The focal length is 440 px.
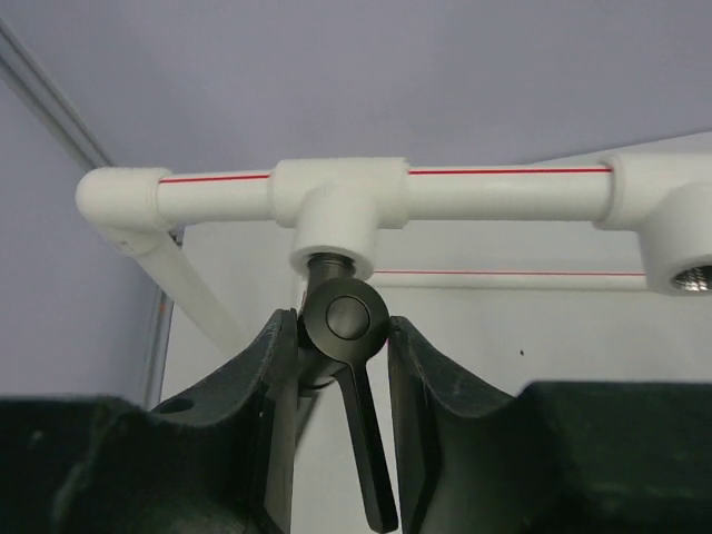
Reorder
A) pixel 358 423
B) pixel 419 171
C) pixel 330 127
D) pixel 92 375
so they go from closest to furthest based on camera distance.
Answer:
pixel 358 423, pixel 419 171, pixel 92 375, pixel 330 127

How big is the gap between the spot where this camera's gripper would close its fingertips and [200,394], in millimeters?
73

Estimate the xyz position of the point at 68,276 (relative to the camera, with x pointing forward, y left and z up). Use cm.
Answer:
(51.1, 34.1, -0.8)

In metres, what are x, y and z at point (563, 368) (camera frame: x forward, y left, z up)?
(0.524, -0.249, -0.120)

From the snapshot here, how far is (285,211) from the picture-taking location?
0.201 meters

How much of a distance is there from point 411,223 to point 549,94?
0.264 meters

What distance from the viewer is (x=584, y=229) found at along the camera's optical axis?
629 mm

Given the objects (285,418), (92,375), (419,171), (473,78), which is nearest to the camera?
(285,418)

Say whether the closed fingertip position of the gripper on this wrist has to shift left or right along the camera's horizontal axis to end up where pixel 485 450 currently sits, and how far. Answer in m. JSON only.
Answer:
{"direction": "right", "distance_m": 0.018}

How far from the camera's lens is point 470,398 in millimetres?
78

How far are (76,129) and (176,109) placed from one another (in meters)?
0.124

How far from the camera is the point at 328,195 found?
0.621ft

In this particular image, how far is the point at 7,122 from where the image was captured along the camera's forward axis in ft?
1.478

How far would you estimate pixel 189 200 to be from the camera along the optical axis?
21.4 cm

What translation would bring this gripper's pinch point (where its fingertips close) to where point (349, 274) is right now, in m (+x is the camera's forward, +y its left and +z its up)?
(0.034, 0.000, 0.016)

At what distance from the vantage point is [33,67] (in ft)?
1.579

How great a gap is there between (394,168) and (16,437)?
174mm

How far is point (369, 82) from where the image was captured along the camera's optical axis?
1.870 feet

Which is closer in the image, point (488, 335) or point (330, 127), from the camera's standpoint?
point (488, 335)

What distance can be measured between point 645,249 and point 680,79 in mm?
596

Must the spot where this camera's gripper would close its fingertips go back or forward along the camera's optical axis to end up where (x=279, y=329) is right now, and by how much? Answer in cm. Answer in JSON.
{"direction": "back", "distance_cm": 2.3}

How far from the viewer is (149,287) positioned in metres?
0.679

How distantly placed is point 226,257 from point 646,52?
0.659 m

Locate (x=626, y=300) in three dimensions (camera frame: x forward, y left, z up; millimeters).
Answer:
(559, -348, -41)

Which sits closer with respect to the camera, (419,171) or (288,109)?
(419,171)

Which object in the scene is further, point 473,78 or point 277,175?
point 473,78
